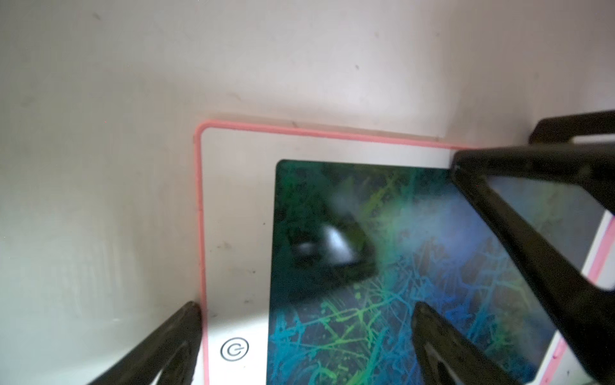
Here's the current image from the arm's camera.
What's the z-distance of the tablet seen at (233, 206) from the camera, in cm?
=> 8.1
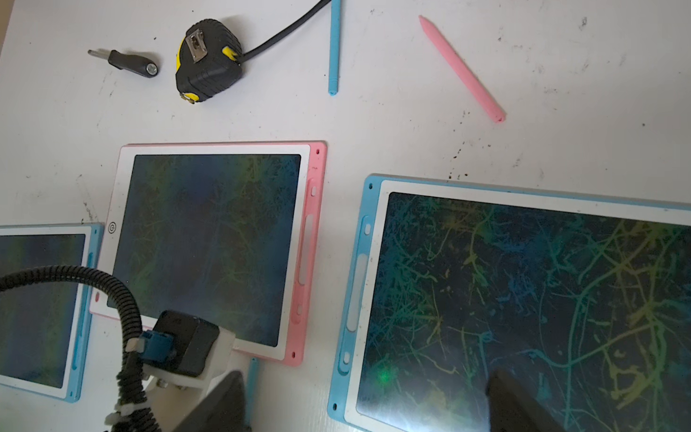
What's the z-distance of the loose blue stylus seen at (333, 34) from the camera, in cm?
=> 30.6
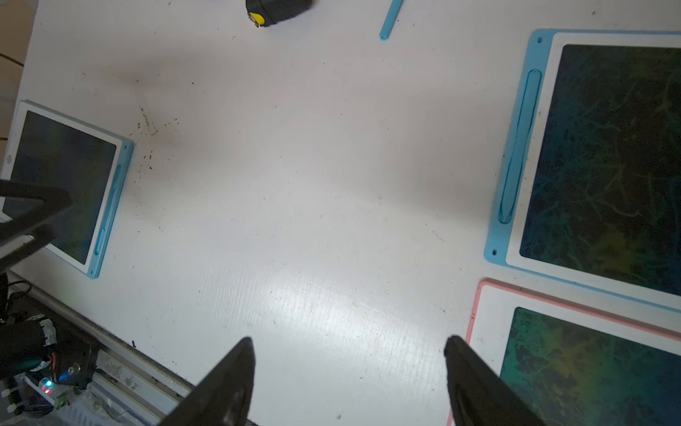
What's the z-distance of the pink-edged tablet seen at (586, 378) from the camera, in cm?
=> 19.6
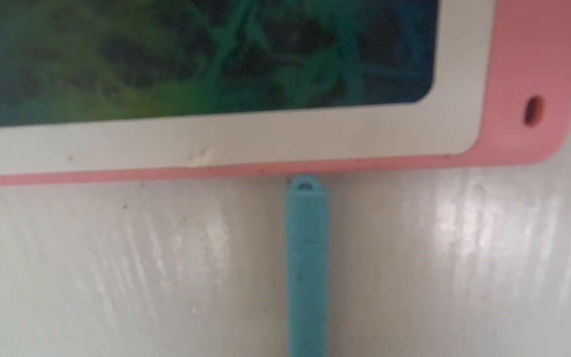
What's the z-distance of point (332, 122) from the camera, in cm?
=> 6.6
